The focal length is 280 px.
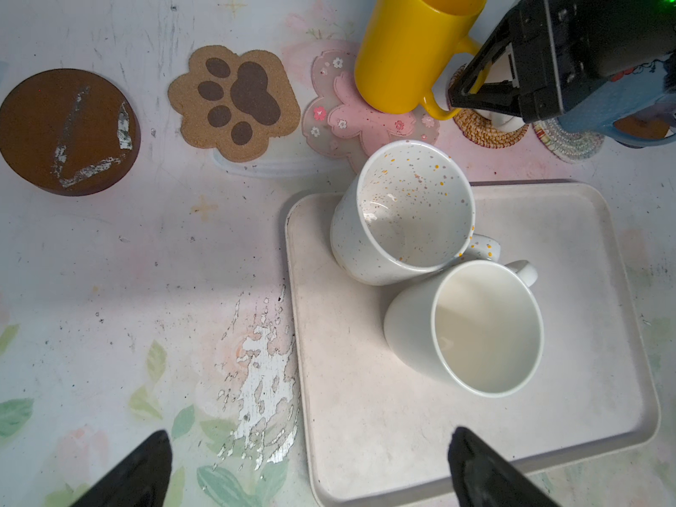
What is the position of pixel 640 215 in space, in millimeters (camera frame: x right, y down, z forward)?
(375, -43, 398)

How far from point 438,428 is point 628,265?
1.015 feet

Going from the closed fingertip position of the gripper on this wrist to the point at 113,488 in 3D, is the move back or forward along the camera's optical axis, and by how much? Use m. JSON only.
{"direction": "back", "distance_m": 0.032}

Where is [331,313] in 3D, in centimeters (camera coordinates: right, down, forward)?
(-0.7, 5.4, 26.7)

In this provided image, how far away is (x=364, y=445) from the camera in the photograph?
25.1cm

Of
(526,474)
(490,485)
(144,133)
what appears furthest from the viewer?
(526,474)

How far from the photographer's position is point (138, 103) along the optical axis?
25.9 centimetres

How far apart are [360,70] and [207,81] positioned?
0.153 meters

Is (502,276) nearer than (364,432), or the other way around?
(502,276)

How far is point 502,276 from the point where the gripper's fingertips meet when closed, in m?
0.174

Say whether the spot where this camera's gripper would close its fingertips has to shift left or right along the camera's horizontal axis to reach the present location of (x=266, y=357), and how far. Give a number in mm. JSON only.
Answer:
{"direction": "left", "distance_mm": 56}

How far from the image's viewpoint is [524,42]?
20.6 centimetres

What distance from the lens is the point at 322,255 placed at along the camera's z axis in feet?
0.905

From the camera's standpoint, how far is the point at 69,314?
0.691 ft

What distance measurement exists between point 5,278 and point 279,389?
0.240 m

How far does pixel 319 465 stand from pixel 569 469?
10.30 inches

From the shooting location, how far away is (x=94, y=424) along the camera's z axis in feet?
0.658

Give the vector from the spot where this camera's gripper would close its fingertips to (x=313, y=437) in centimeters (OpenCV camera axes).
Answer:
(-1.3, 9.6, 14.9)

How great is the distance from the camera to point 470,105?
26.7cm

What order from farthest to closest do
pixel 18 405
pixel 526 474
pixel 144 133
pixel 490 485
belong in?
pixel 526 474, pixel 144 133, pixel 18 405, pixel 490 485

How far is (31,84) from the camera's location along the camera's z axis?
23.3 centimetres

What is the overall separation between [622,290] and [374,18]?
1.263 ft

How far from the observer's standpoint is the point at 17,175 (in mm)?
220

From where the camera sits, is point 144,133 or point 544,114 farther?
point 144,133

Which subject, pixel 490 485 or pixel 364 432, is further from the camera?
pixel 364 432

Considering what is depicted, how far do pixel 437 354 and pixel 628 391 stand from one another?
0.314m

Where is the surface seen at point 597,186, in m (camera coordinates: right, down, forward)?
(0.318, -0.076, 0.390)
